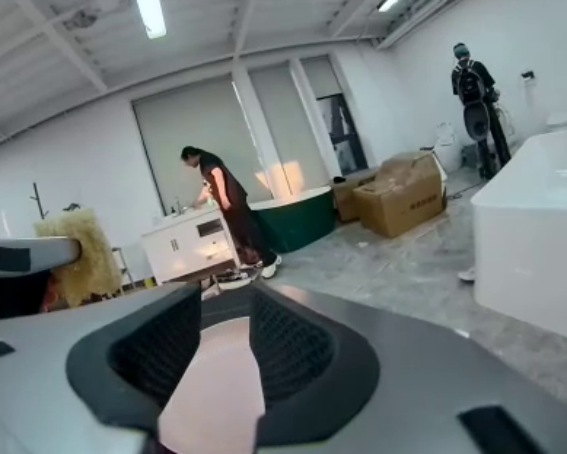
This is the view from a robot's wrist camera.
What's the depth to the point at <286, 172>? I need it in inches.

128.4 in

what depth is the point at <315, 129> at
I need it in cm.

328.2 cm

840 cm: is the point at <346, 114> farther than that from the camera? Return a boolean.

False

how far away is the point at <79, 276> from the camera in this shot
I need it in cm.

15.3 cm

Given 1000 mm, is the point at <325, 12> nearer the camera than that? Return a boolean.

False

